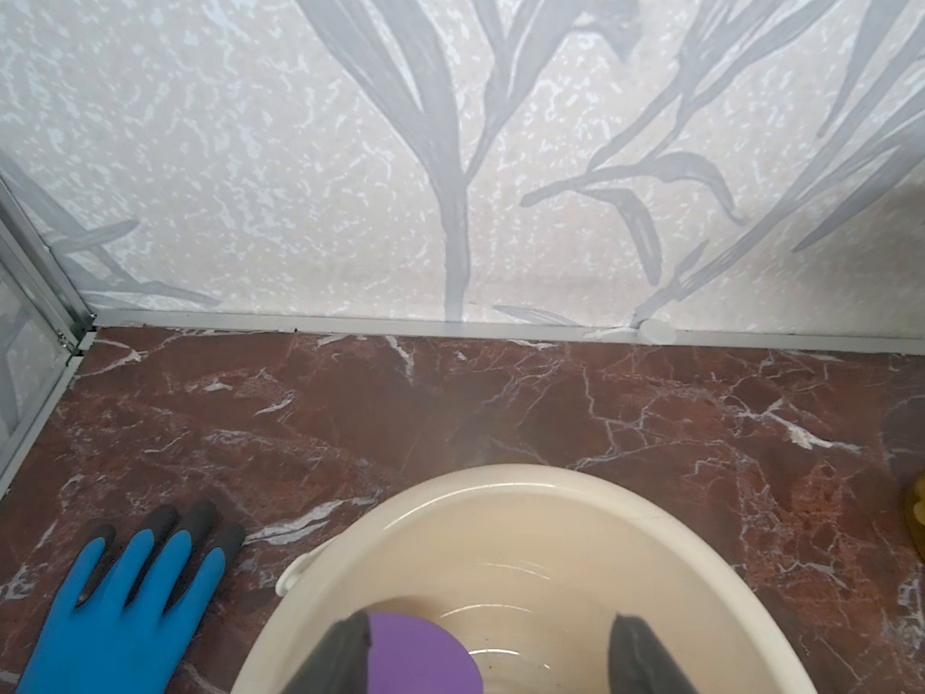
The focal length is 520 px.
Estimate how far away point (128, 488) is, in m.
0.41
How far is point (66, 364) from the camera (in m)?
0.50
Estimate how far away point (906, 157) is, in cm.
44.8
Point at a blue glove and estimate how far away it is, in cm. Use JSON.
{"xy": [108, 652], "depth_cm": 31.0}
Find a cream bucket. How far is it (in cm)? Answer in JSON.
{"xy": [547, 479], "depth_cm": 23.5}
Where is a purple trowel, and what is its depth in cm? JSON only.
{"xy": [421, 692], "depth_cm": 24.7}
